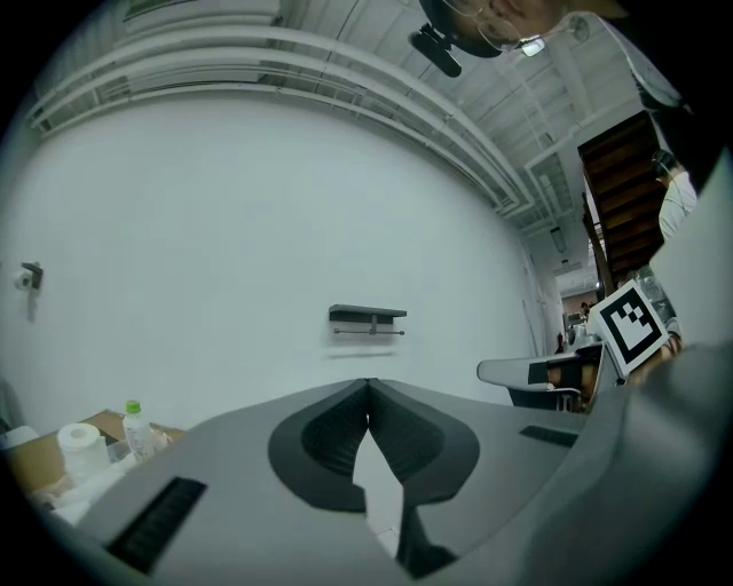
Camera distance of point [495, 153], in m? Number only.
1.138

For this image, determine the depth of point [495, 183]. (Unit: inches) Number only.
63.5

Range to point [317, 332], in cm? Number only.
58.2

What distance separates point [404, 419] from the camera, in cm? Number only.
6.8

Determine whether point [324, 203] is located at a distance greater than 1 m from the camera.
No.

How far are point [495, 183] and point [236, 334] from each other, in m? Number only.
2.758

